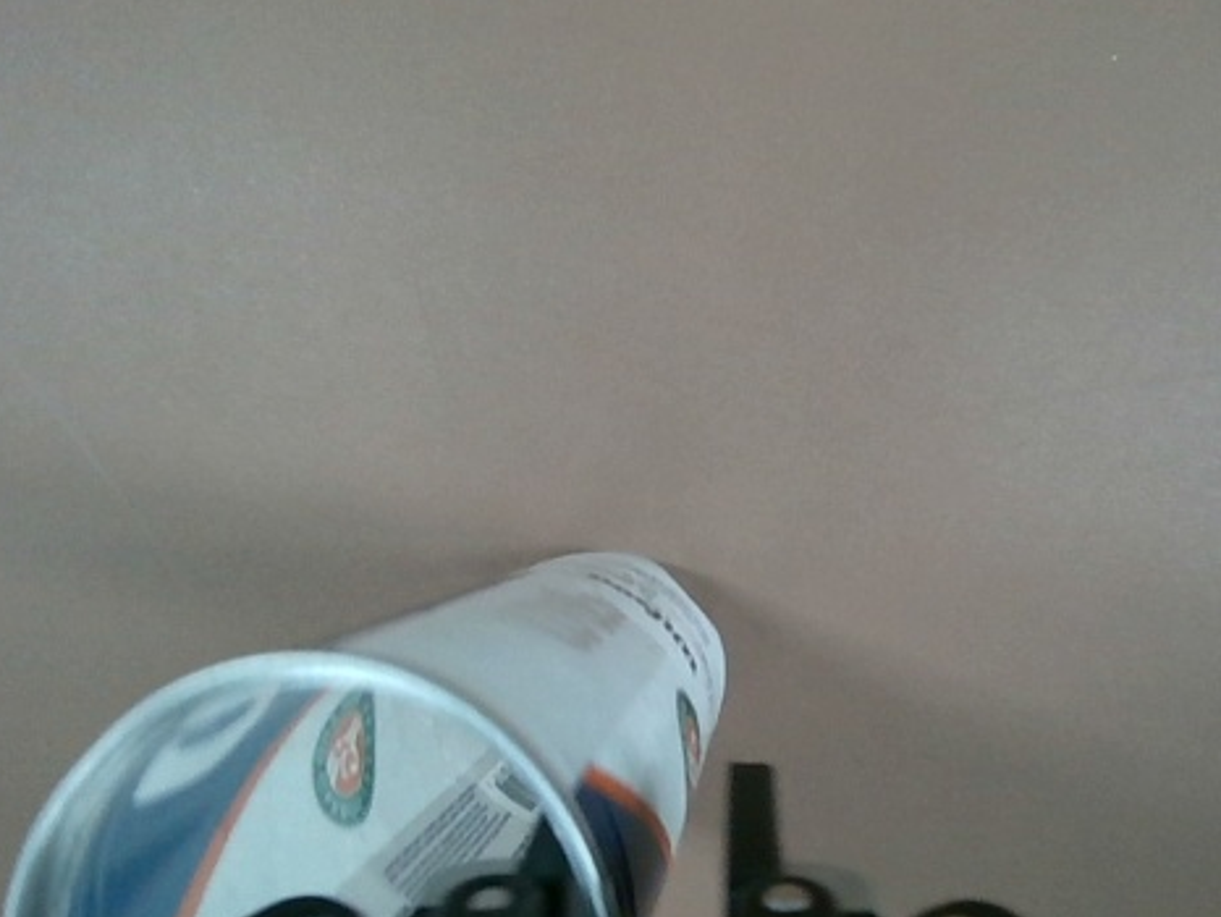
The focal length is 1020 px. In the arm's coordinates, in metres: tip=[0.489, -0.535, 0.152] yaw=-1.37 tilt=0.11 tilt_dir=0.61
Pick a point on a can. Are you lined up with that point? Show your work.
Can: pixel (370, 766)
Going straight down, the gripper lands at: (662, 861)
Offset right in the image ≈ -0.063 m
Offset up in the image ≈ 0.006 m
Image right, in the arm's axes = (cos(yaw), sin(yaw)) = (cos(-1.37), sin(-1.37)) = (0.199, -0.980)
Image up, in the arm's axes = (-sin(yaw), cos(yaw)) = (0.980, 0.199)
Move = offset right × image right + offset up × image up = -0.063 × (0.199, -0.980) + 0.006 × (0.980, 0.199) = (-0.007, 0.063) m
Goal = tip + move = (0.489, -0.535) + (-0.007, 0.063) = (0.482, -0.472) m
Distance to move = √((-0.007)² + 0.063²) = 0.063 m
Lined up (within 0.02 m)? 0.063 ≥ 0.02, so no
